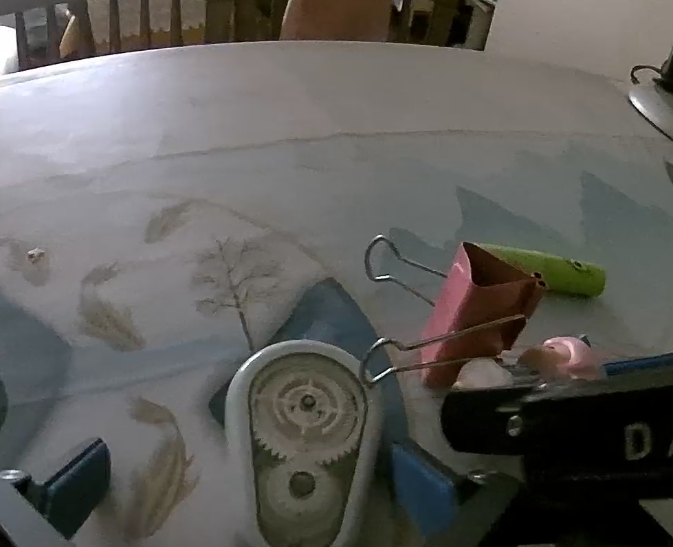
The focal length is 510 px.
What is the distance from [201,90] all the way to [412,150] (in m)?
0.151

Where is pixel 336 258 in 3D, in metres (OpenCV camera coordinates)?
(0.000, -0.007, 0.233)

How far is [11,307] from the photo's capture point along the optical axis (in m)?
0.182

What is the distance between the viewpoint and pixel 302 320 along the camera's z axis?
0.204 metres

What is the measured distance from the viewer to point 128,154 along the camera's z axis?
0.892 ft

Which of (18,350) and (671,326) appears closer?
(18,350)

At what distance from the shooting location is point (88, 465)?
0.119 meters

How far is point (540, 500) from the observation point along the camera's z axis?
9.5 cm

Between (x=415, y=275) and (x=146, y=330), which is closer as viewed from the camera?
(x=146, y=330)

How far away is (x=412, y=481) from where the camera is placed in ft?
0.419

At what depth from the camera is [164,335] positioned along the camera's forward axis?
0.612 ft

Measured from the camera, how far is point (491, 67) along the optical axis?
48.7cm

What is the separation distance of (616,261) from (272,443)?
23.8cm

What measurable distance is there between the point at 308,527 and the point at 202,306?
101mm

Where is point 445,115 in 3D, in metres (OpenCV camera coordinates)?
(0.084, -0.118, 0.371)

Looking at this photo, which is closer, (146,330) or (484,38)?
(146,330)

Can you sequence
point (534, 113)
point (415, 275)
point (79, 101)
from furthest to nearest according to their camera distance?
1. point (534, 113)
2. point (79, 101)
3. point (415, 275)

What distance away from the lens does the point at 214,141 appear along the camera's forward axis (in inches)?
11.50

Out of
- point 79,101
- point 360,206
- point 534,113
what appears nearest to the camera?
point 360,206

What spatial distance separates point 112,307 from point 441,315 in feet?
0.414

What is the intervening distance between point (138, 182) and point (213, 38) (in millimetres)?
601

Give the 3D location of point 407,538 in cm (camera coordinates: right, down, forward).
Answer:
(2.5, 8.0, 14.4)

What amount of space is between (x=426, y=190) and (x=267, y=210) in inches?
3.72
